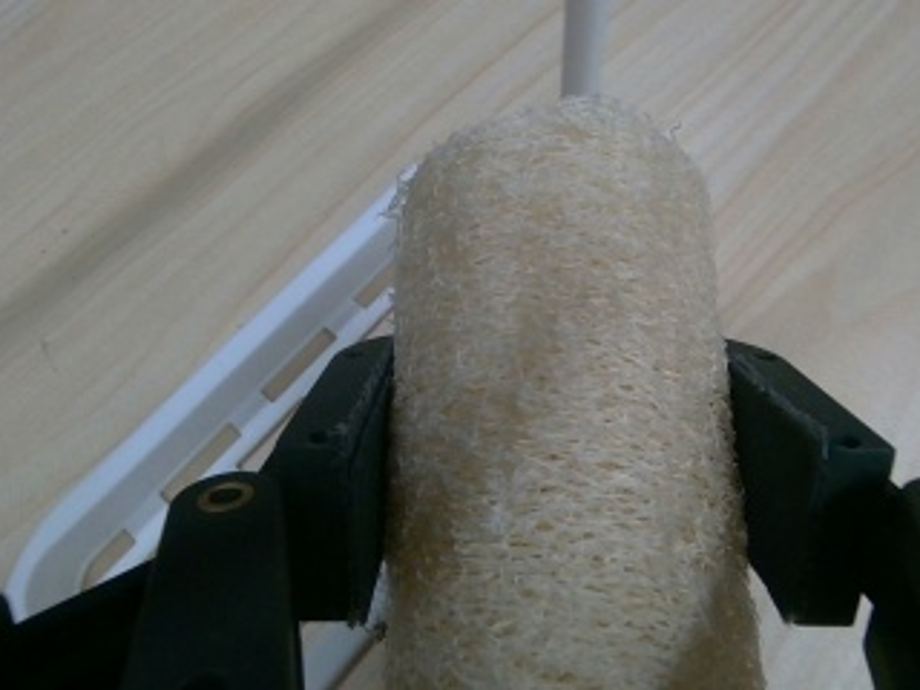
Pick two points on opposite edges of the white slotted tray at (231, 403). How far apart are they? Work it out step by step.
Real span ~ 2.2 cm
Opposite edges: (186, 383), (252, 451)
Span in pixels = sqrt((252 - 186)**2 + (451 - 383)**2) = 95 px
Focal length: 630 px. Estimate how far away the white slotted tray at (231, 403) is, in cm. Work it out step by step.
Depth = focal length * real span / span in pixels = 630 * 2.2 / 95 = 14.6 cm
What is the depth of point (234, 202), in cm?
17.3
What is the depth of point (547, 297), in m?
0.064
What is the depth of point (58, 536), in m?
0.130
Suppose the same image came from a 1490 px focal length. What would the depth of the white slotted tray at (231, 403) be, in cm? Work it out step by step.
Depth = focal length * real span / span in pixels = 1490 * 2.2 / 95 = 34.5 cm
